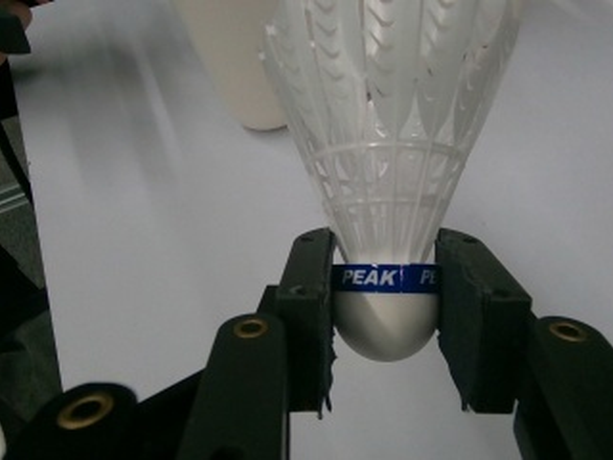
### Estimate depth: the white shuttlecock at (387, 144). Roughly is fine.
Depth: 7 cm.

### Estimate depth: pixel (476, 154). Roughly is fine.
Depth: 27 cm.

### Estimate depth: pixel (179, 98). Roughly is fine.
Depth: 34 cm.

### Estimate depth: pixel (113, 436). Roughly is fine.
Depth: 5 cm.

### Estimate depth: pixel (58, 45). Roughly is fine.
Depth: 40 cm.

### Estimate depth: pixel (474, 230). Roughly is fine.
Depth: 25 cm.

